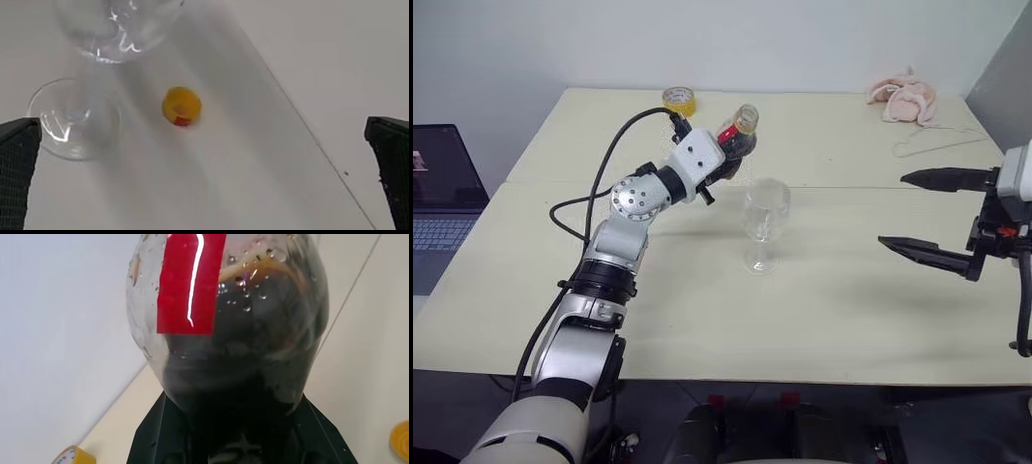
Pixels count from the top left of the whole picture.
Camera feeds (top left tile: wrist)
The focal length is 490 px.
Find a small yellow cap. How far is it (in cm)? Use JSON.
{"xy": [182, 109], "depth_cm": 37.0}
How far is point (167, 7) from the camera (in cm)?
24.5
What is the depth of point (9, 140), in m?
0.088
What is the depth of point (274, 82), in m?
0.441
